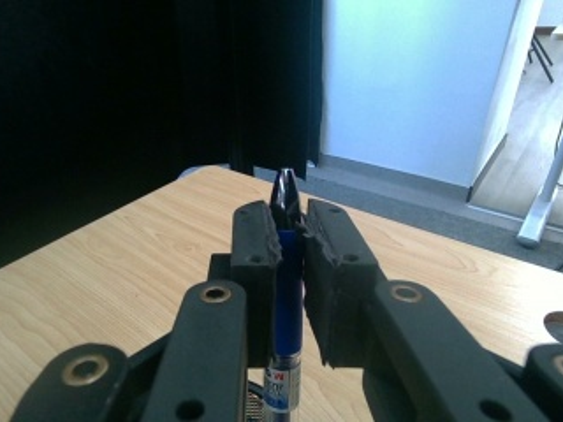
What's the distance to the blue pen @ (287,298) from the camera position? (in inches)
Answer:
The depth is 4in.
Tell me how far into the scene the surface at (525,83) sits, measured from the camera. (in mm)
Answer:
About 3508mm.
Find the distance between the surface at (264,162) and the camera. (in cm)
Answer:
170cm from the camera.
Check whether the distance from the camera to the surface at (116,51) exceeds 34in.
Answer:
yes
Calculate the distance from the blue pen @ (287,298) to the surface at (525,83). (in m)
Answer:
The distance is about 4.19m.
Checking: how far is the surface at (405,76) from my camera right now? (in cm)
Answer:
It's 170cm away.
